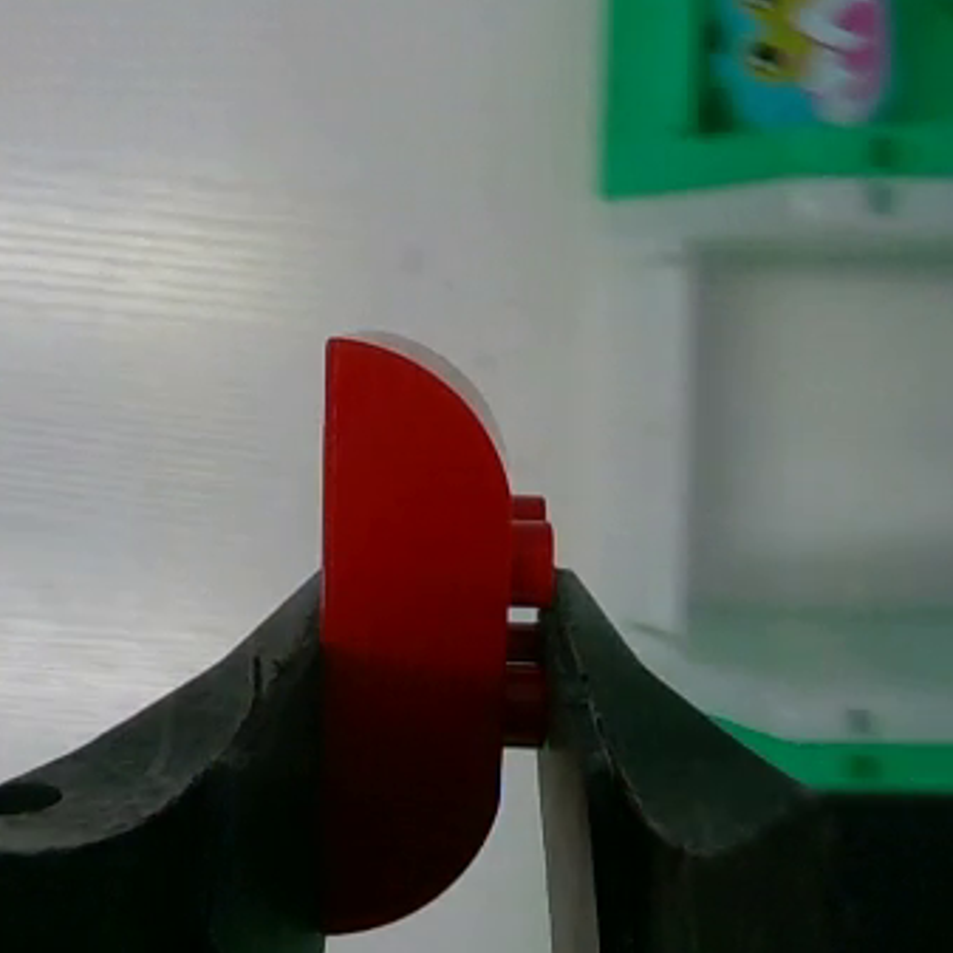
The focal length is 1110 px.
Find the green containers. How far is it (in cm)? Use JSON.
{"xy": [914, 94], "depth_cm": 30.0}
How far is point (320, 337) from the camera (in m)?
0.317
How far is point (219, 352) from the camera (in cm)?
31.9
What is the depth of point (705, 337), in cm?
30.9
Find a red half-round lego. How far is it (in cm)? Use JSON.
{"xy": [405, 688], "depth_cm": 11.3}
